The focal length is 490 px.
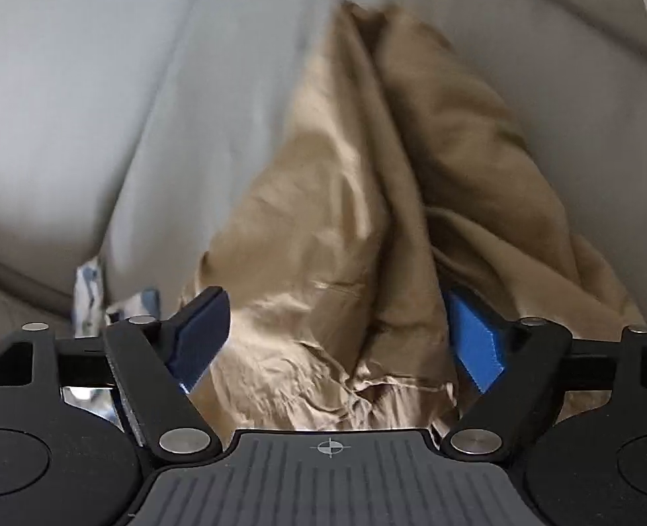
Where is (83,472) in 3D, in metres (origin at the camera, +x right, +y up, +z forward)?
(-0.030, -0.027, 0.053)

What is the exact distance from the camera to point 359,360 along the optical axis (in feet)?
0.429

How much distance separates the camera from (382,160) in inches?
5.69

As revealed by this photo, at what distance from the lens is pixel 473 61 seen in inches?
7.95

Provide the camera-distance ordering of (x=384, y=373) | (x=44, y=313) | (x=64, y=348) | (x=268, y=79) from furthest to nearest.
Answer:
(x=44, y=313)
(x=268, y=79)
(x=384, y=373)
(x=64, y=348)

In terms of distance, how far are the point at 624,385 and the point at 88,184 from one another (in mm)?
725

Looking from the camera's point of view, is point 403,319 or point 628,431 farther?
point 403,319

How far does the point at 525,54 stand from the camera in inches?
7.09

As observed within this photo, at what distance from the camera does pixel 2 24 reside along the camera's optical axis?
0.470m

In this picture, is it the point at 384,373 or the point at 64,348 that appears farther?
the point at 384,373

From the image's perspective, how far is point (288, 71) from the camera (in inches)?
12.53

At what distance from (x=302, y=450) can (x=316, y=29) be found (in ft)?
0.963

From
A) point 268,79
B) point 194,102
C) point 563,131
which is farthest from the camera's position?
point 194,102

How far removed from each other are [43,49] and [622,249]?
0.634 metres

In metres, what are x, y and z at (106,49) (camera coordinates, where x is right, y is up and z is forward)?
(-0.267, 0.251, 0.514)

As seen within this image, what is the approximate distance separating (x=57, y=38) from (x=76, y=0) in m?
0.058

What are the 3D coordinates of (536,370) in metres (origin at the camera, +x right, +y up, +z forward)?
(0.036, -0.019, 0.077)

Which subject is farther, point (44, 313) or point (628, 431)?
point (44, 313)

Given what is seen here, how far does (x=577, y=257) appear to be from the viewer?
5.67 inches

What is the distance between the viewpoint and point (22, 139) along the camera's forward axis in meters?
0.591

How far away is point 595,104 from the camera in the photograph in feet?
0.513

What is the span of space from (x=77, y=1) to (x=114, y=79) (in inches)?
4.43

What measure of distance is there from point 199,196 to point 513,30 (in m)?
0.306
